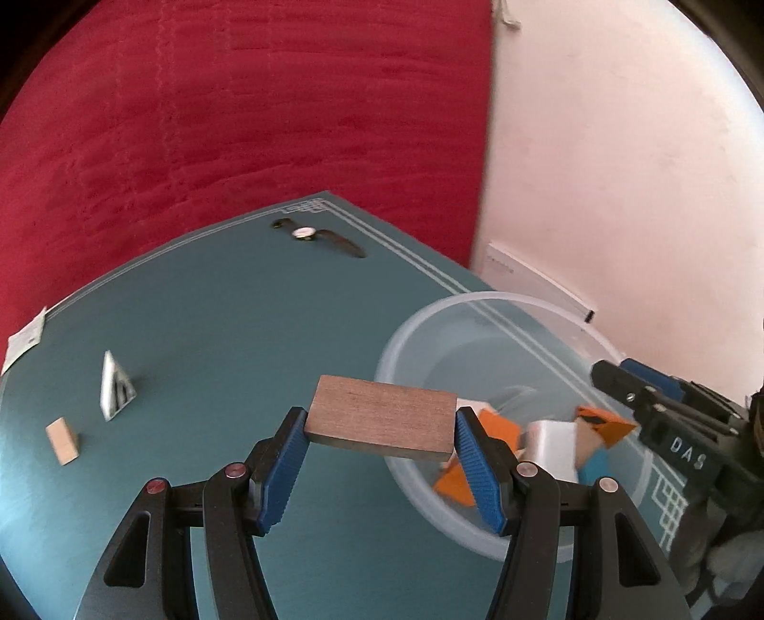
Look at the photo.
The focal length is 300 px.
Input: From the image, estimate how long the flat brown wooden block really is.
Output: 5.9 cm
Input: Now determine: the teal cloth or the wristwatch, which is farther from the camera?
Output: The wristwatch
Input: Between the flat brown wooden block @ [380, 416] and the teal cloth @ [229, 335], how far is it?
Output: 20.5 cm
